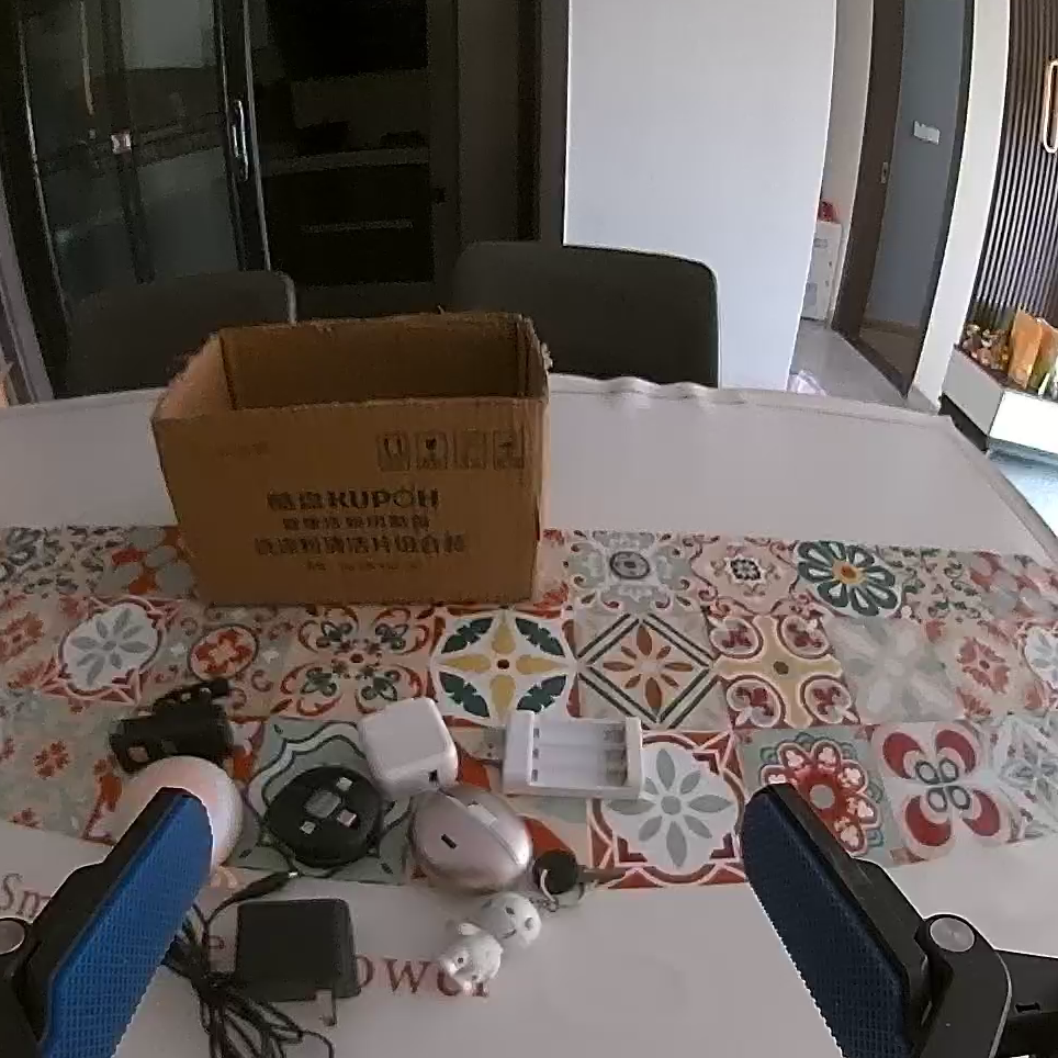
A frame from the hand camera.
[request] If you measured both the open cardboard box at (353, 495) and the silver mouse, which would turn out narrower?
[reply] silver mouse
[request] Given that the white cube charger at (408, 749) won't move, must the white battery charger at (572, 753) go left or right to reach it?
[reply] left
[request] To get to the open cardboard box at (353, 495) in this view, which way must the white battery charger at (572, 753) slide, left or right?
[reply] left
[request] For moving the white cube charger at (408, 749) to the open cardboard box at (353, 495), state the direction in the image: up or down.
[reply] up
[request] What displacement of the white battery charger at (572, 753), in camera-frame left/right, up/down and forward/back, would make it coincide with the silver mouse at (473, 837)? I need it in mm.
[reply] left by 53; down by 26; back by 61
